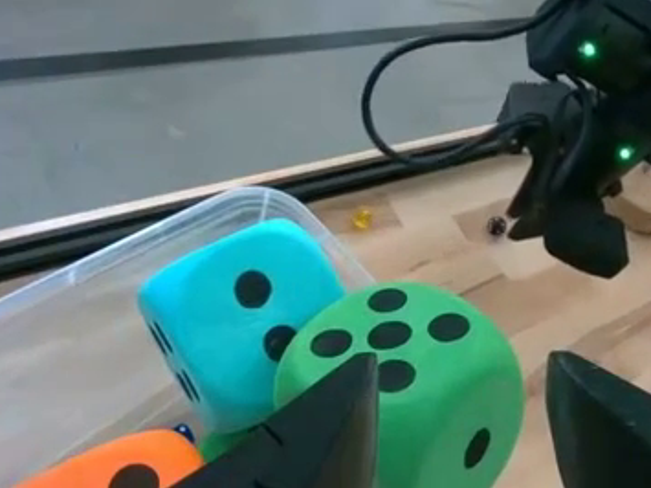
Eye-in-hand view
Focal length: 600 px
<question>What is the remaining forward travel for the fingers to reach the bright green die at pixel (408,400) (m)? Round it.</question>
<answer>approx. 0.08 meters</answer>
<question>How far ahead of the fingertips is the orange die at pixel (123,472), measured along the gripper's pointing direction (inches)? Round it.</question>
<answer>approx. 3 inches</answer>
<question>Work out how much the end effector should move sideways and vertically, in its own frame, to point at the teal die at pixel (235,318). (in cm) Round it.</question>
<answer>left 9 centimeters, then down 5 centimeters</answer>
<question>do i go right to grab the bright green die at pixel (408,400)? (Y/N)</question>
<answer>N</answer>
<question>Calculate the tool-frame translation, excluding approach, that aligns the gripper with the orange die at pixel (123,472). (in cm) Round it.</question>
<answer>left 12 centimeters, then down 9 centimeters</answer>
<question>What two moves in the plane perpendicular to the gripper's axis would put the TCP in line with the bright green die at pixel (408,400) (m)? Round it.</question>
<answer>left 0.01 meters, then down 0.06 meters</answer>
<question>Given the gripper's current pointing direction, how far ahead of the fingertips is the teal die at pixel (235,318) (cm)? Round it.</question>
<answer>approx. 14 centimeters</answer>
